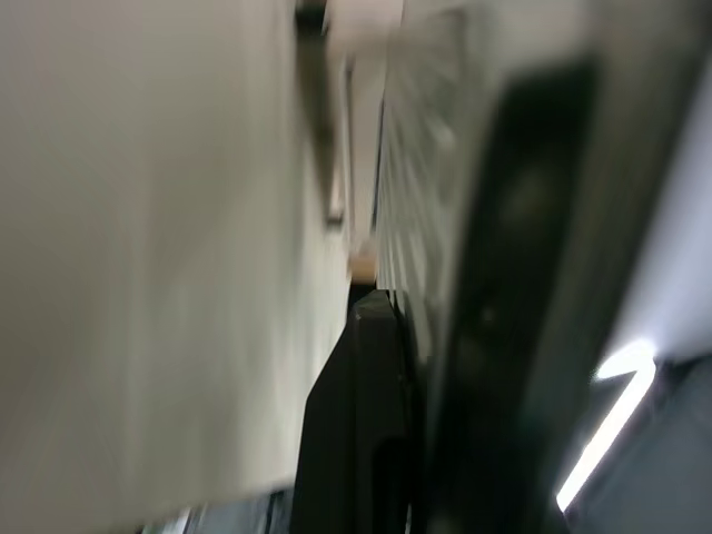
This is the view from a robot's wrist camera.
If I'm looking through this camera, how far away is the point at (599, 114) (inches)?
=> Looks like 4.3 inches.
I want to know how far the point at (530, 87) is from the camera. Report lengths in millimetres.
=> Roughly 75 millimetres from the viewpoint.
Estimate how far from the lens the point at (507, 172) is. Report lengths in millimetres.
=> About 71 millimetres.
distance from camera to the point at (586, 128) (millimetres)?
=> Estimated at 95 millimetres.
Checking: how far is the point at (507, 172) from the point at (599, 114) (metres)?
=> 0.058 metres
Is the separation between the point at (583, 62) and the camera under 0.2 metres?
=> yep
